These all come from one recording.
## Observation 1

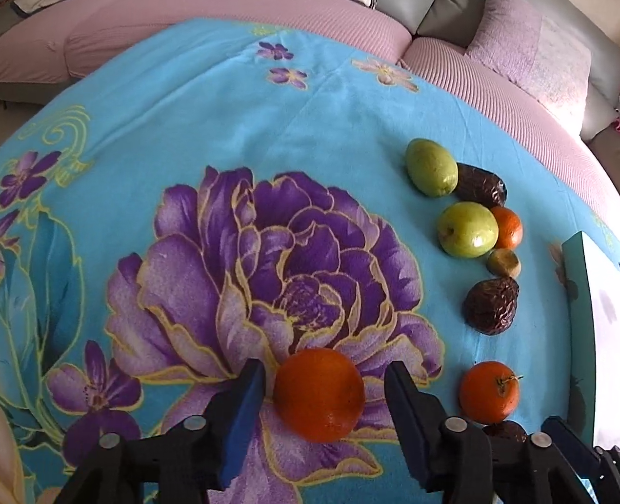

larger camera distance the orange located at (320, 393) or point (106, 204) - point (106, 204)
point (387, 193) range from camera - 0.199 m
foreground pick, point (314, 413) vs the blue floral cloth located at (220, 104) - point (314, 413)
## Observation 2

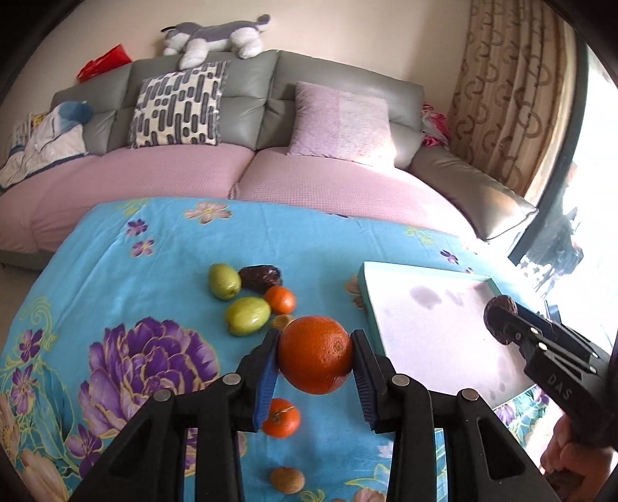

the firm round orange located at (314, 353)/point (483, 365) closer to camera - the firm round orange located at (314, 353)
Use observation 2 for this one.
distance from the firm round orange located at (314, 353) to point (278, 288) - 0.172 m
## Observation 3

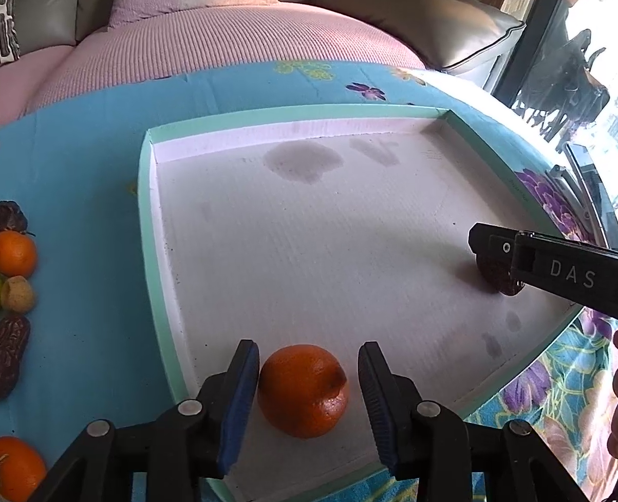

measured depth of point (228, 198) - 0.200 m
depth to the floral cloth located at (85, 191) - 0.191 m
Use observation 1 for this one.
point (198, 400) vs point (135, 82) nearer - point (198, 400)
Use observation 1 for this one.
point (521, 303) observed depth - 0.183 m
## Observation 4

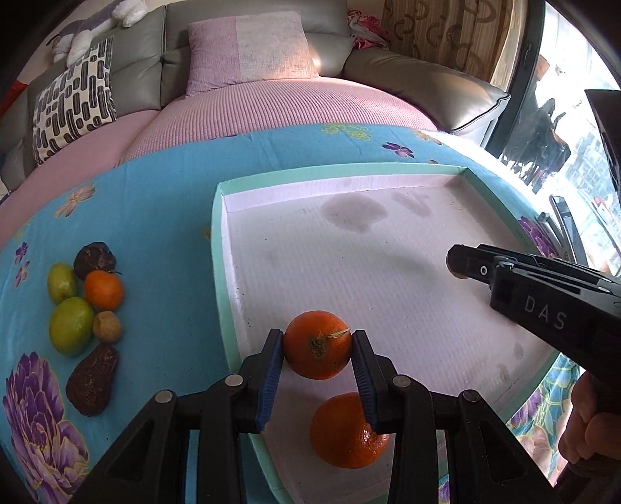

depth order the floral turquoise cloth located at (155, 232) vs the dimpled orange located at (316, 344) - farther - the floral turquoise cloth
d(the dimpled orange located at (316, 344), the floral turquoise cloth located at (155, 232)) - 0.177 m
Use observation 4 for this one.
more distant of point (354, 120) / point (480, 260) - point (354, 120)
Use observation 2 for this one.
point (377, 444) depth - 0.174 m
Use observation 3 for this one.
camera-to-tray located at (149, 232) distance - 0.145 m
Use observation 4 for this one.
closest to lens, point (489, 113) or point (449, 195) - point (449, 195)
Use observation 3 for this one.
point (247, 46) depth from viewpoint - 0.394 m
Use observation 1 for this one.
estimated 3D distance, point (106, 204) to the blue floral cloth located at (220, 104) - 0.117 m
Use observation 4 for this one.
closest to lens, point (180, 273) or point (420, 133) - point (180, 273)
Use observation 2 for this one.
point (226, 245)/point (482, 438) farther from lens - point (226, 245)
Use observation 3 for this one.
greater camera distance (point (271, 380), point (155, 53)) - point (155, 53)
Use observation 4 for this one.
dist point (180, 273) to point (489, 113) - 0.767 m
